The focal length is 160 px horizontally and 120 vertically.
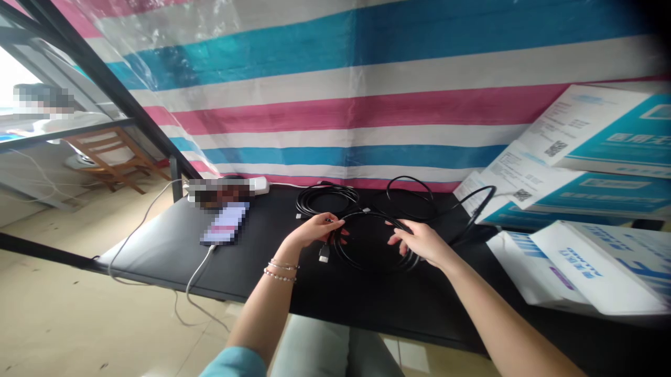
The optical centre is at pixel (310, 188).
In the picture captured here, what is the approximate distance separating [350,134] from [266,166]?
0.921ft

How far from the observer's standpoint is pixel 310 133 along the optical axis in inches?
15.28

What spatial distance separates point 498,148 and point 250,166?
0.623 meters

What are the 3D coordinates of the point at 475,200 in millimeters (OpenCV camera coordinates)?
(377, 37, 374)

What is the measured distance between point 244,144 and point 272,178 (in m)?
0.168

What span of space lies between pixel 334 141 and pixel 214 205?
405 millimetres

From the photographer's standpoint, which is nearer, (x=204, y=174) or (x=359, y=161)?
(x=359, y=161)

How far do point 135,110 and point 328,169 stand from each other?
532 mm

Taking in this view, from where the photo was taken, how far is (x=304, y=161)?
18.49 inches

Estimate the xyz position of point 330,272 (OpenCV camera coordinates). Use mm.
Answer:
(36, 208, 307)

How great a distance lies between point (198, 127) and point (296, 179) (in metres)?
0.319

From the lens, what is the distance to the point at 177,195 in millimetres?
564

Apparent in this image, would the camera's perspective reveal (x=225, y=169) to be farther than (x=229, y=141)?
Yes

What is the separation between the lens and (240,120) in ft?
1.277

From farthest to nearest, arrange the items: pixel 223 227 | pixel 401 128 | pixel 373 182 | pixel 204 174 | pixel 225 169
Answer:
pixel 204 174 → pixel 225 169 → pixel 373 182 → pixel 223 227 → pixel 401 128

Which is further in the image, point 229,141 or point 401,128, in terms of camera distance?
point 229,141

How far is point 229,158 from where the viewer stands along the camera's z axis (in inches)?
20.38

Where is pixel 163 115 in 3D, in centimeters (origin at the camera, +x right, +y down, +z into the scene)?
(-46.8, -30.3, 52.1)

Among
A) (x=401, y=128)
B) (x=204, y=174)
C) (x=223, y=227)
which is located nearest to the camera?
(x=401, y=128)

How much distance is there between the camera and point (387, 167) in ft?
1.458

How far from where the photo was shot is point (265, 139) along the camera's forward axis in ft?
1.387

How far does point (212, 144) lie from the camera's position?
47.3cm

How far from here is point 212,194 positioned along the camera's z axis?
0.468 meters
